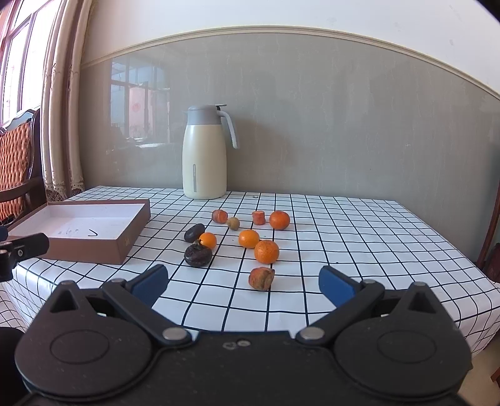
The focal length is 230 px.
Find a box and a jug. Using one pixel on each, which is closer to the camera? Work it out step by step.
Box: at (96, 231), depth ≈ 44.0 cm
Jug: at (203, 147), depth ≈ 62.2 cm
Compare the depths: 44.0 < 62.2
Answer: box
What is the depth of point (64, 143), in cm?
72.1
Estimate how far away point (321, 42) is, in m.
0.583
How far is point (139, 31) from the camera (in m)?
0.642
